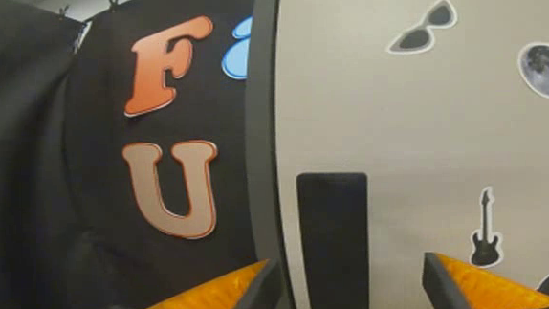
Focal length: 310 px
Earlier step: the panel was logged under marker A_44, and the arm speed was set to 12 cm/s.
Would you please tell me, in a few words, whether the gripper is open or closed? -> It is open.
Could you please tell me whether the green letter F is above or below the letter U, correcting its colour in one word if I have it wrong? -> Orange
how far is it pixel (516,54) to the cabinet door near (495,143)
In mm, please. -> 63 mm
Can you tell how far the cabinet door near (495,143) is from the camera, in mm? -> 134 mm
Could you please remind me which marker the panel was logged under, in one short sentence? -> The panel was logged under marker A_44.
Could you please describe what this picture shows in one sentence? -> A gripper with orange fingers faces a pale panel with sunglasses, guitar and moon cutouts, beside a black surface with the letters F and U on it.
From the viewpoint of this shot, is pixel (540,275) under 300 mm away? Yes or no? -> yes
